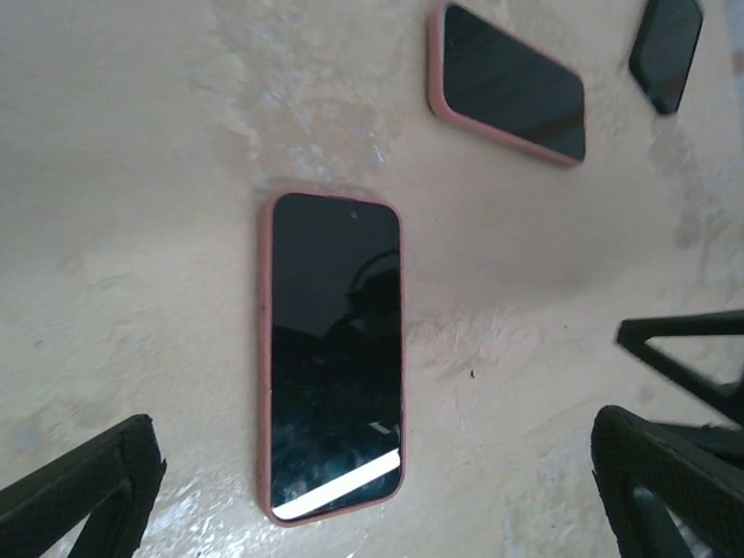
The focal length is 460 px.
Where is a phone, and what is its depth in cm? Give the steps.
Pixel: (335, 358)
Edges: (330, 194), (330, 516)
Size in pixels = 516 - 194 = 322 px
Physical size ≈ 15.0 cm
Distance from the camera = focal length × physical size / size in pixels = 460 × 15.0 / 322 = 21.4 cm
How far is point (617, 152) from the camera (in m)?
0.379
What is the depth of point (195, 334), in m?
0.189
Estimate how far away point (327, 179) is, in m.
0.228
